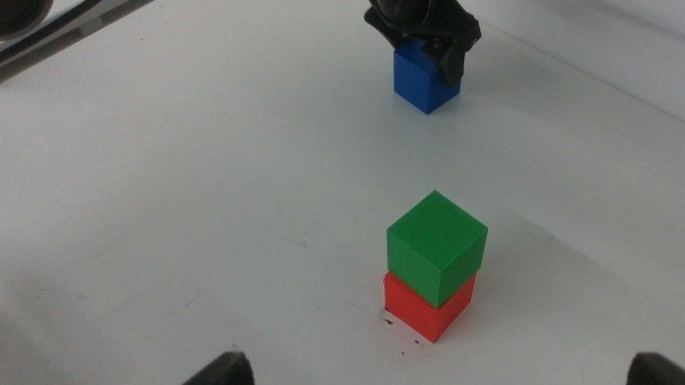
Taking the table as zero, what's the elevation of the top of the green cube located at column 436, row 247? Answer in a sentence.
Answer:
Its top is 0.109 meters up.
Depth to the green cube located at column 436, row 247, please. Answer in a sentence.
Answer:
I'd estimate 0.392 meters.
